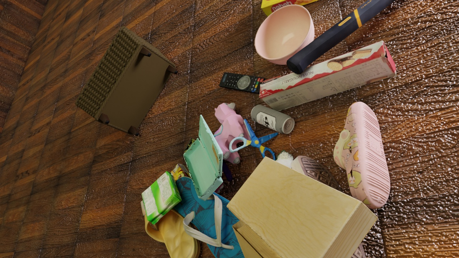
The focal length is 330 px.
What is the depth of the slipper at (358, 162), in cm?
59.3
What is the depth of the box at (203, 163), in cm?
78.9
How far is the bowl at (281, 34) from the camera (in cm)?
80.1
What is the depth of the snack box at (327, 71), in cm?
70.0
